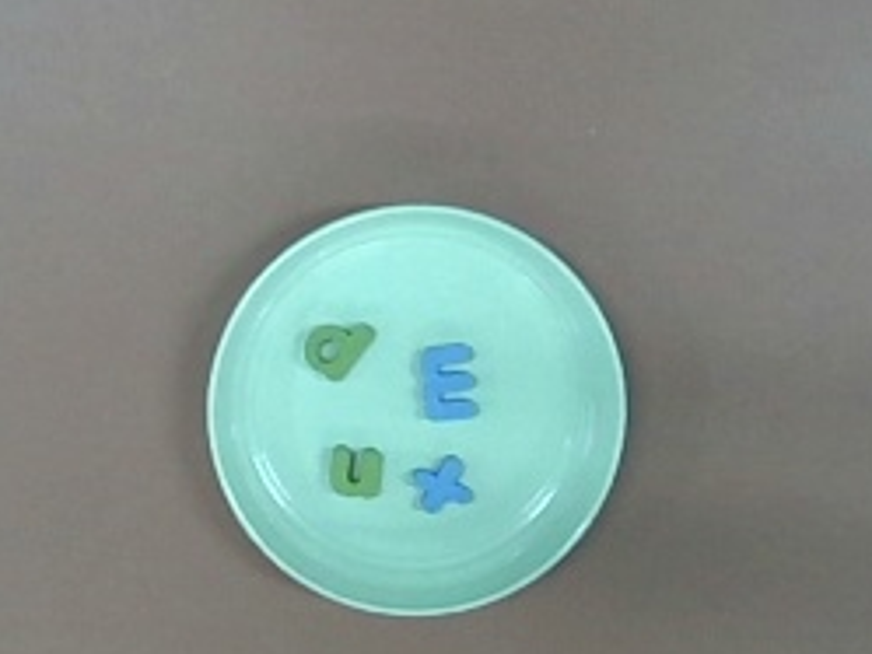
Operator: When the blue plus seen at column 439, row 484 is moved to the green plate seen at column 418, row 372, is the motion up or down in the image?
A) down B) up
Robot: B
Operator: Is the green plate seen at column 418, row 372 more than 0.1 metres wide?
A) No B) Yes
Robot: B
